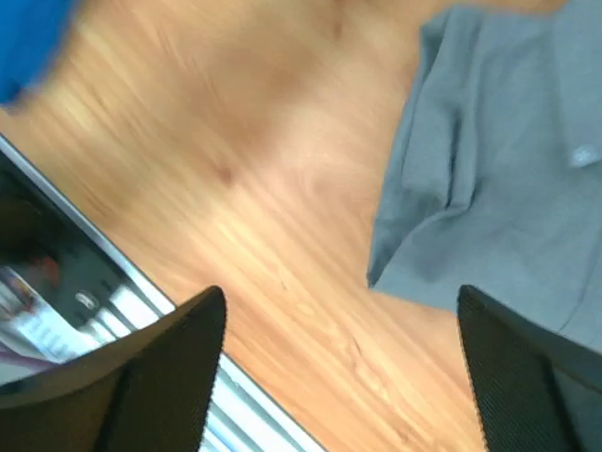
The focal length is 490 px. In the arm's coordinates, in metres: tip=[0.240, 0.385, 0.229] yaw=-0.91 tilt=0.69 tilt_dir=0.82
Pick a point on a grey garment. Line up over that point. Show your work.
Grey garment: at (570, 177)
Where the gripper would land: (382, 205)
Offset right in the picture ≈ 0.119 m
Offset up in the picture ≈ 0.023 m
Picture right, in the arm's axes = (cos(yaw), sin(yaw)) = (cos(-0.91), sin(-0.91)) = (0.614, -0.790)
Picture up, in the arm's axes = (-sin(yaw), cos(yaw)) = (0.790, 0.614)
Move = offset right · picture right + offset up · picture up = 0.119 · (0.614, -0.790) + 0.023 · (0.790, 0.614) = (0.091, -0.080) m
New position = tip + move = (0.240, 0.385) + (0.091, -0.080) = (0.331, 0.305) m
Length of the move = √(0.091² + (-0.080)²) = 0.121 m
Lined up before moving (within 0.02 m)? 0.121 ≥ 0.02, so no
